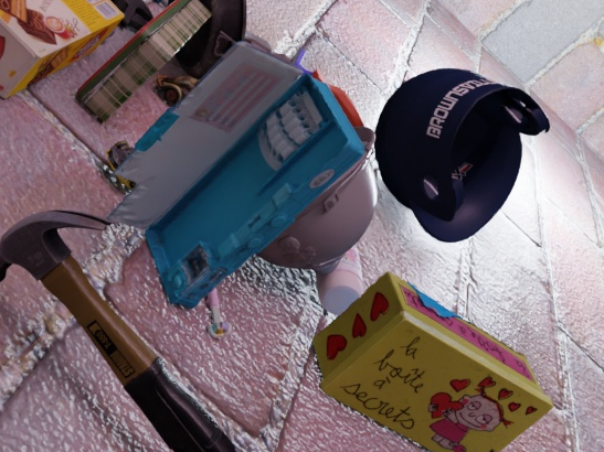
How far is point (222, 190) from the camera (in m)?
0.82
